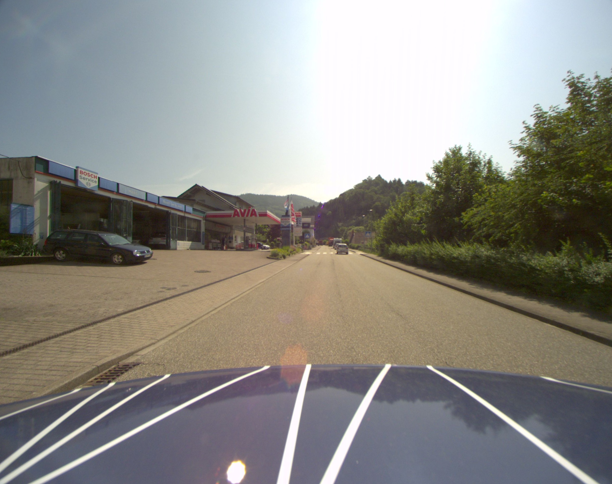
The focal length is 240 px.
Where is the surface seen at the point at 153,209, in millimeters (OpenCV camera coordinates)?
(-15827, -3282, 24667)

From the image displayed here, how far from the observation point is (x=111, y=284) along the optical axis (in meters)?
8.37

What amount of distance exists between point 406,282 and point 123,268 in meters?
13.3

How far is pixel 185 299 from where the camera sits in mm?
7066

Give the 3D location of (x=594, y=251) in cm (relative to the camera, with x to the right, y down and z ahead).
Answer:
(1097, 38, 879)

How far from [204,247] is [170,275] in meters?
19.7

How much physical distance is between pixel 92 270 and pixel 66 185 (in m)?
7.66

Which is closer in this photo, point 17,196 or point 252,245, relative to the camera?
point 17,196

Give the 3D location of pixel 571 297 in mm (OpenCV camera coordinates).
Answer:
(6227, 1308, 5388)

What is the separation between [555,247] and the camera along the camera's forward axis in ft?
26.0

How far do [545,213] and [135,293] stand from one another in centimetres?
1312

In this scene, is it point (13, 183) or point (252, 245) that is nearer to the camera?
point (13, 183)

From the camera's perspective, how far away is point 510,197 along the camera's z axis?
8.62 metres

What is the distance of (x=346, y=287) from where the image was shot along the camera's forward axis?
9.13m

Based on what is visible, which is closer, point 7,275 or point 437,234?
point 7,275

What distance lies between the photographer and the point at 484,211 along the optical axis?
9476 millimetres

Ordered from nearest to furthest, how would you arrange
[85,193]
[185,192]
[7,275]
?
[7,275] < [85,193] < [185,192]

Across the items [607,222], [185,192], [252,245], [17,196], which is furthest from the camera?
[185,192]

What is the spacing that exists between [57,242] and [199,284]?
7.81 m

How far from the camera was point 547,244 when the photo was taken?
8.32 m

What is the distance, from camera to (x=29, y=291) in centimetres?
685

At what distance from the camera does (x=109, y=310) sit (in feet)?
18.8

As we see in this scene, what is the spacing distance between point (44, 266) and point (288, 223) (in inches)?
775
